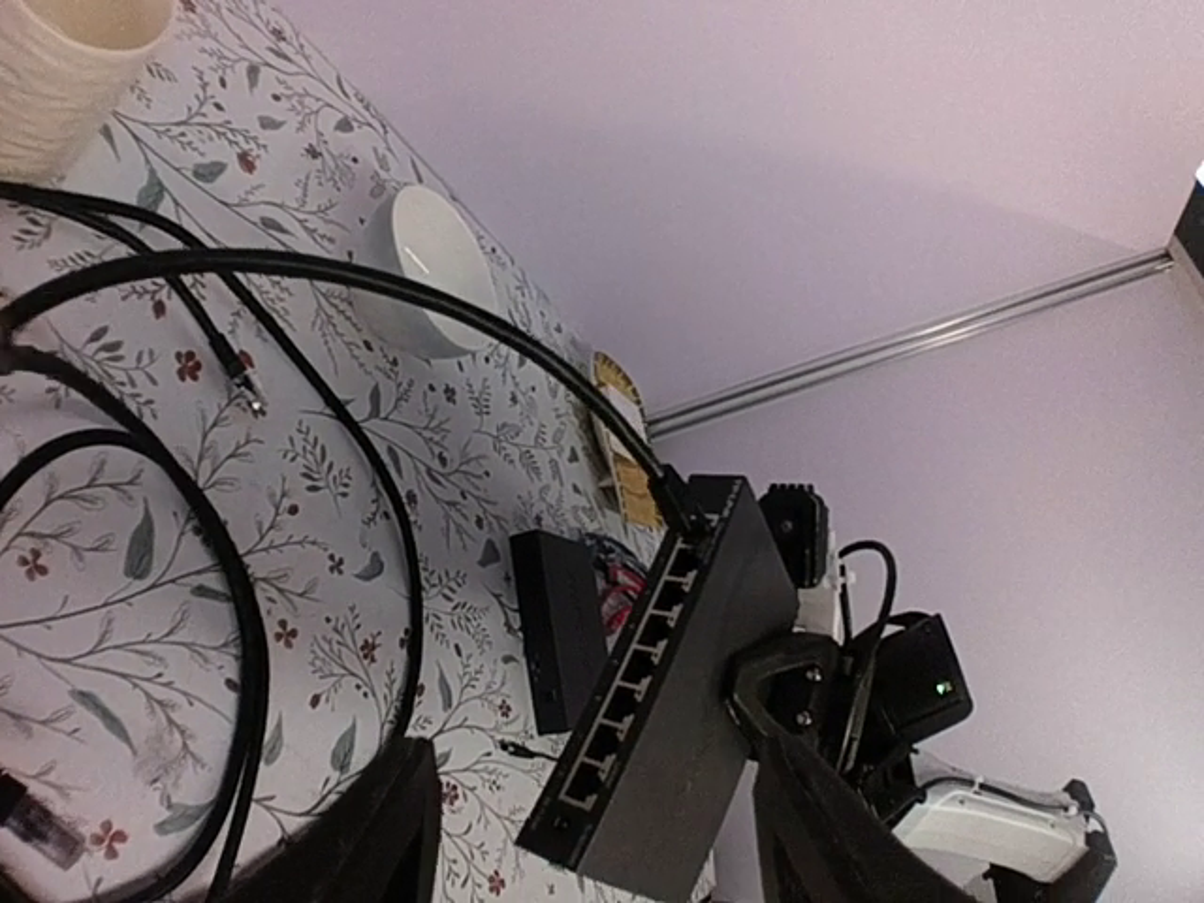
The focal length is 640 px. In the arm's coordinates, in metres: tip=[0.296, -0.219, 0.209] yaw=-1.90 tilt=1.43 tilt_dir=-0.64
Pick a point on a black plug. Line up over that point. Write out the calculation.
Black plug: at (668, 497)
Going straight down, the gripper lands at: (74, 760)
Gap right in the image: about 0.074 m
Gap up in the image: about 0.116 m
Image right, in the arm's axes = (cos(yaw), sin(yaw)) = (cos(-1.90), sin(-1.90)) = (-0.323, -0.946)
Image up, in the arm's axes = (-sin(yaw), cos(yaw)) = (0.946, -0.323)
Move = gap right * image right + gap up * image up = 0.074 * (-0.323, -0.946) + 0.116 * (0.946, -0.323) = (0.086, -0.107) m
Goal = tip + move = (0.296, -0.219) + (0.086, -0.107) = (0.382, -0.326) m
Distance to move = sqrt(0.086^2 + (-0.107)^2) = 0.137 m
Lined up before moving (within 0.02 m)? 0.137 >= 0.02, so no
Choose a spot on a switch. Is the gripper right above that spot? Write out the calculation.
Switch: at (687, 723)
Going straight down, the gripper lands at: (74, 760)
Gap right in the image: about 0.119 m
Gap up in the image: about 0.049 m
Image right, in the arm's axes = (cos(yaw), sin(yaw)) = (cos(-1.90), sin(-1.90)) = (-0.323, -0.946)
Image up, in the arm's axes = (-sin(yaw), cos(yaw)) = (0.946, -0.323)
Move = gap right * image right + gap up * image up = 0.119 * (-0.323, -0.946) + 0.049 * (0.946, -0.323) = (0.008, -0.128) m
Goal = tip + move = (0.296, -0.219) + (0.008, -0.128) = (0.304, -0.347) m
Distance to move = sqrt(0.008^2 + (-0.128)^2) = 0.128 m
Lined up (within 0.02 m)? 0.128 >= 0.02, so no
